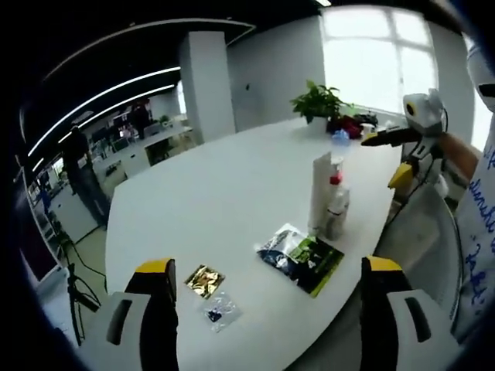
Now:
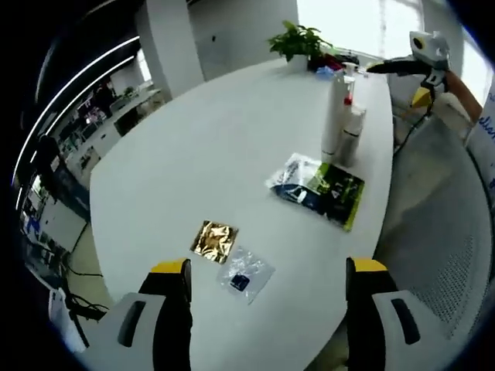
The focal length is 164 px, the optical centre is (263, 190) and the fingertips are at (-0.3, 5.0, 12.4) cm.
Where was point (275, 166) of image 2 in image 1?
[267, 232]
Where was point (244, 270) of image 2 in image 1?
[220, 307]
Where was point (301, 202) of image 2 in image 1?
[279, 267]
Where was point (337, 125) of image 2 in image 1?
[322, 203]
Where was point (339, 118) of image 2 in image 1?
[324, 197]
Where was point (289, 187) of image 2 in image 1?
[273, 253]
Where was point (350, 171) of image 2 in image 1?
[333, 244]
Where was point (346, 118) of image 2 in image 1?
[330, 198]
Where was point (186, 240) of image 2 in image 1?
[184, 275]
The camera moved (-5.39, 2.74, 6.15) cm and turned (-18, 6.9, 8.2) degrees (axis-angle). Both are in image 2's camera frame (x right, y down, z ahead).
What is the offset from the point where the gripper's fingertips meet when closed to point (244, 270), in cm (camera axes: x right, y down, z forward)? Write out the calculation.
Match in image 1: (220, 307)
Lens distortion: too large to triangulate
Estimated depth ≈ 21.0 cm
Right of the camera ≈ -2.8 cm
Down from the camera ≈ 11.2 cm
Offset = (right, down, depth) - fingertips = (-2.8, 11.2, 21.0) - (-0.3, 5.0, 12.4) = (-2.5, 6.2, 8.6) cm
Is that point where the fingertips would close? no
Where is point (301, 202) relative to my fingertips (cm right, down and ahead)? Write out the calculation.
Match in image 1: (279, 267)
Lens distortion: small
With the camera's turn undone = (279, 267) rotated by (18, -6.9, -8.2) degrees = (265, 209)
Disparity in x = 265 - 301 = -36 px
Pixels from centre = 265 - 263 = 2 px
Depth = (focal length × move right - pixels from centre × move ahead) / disparity = (164 × (-5.39) - 2 × 6.15) / (-36) = (-883.96 - 12.3) / (-36) = -896.26 / (-36) = 24.9 cm
Right of the camera = (x - centre x) × depth / focal length = (301 - 263) × 24.9 / 164 = 5.8 cm
Down from the camera = (y - centre y) × depth / focal length = (202 - 190) × 24.9 / 164 = 1.8 cm
Offset = (right, down, depth) - fingertips = (5.8, 1.8, 24.9) - (-0.3, 5.0, 12.4) = (6.1, -3.2, 12.5) cm
Is that point where the fingertips would close? no
